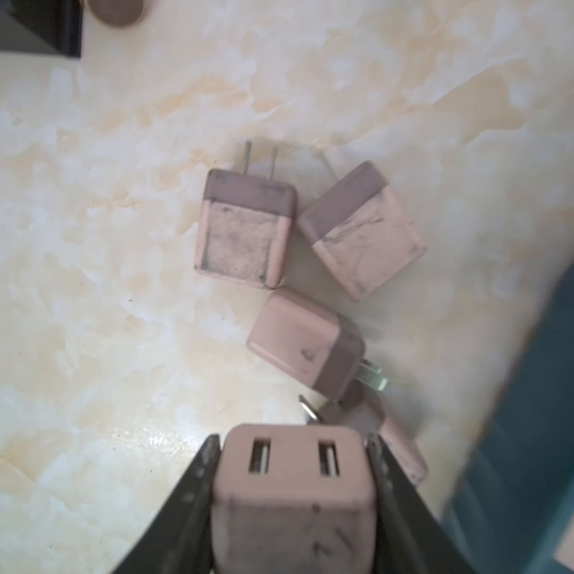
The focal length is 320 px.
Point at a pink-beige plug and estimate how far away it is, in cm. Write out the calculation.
Pixel: (248, 204)
Edge pixels: (202, 204), (293, 222)
Apparent size = √((293 − 202)² + (222 − 204)²) = 93 px
Physical size ≈ 4.0 cm
Depth = focal length × physical size / apparent size = 320 × 4.0 / 93 = 13.8 cm
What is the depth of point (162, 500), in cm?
17.9
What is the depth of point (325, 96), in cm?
15.5
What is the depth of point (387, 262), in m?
0.132
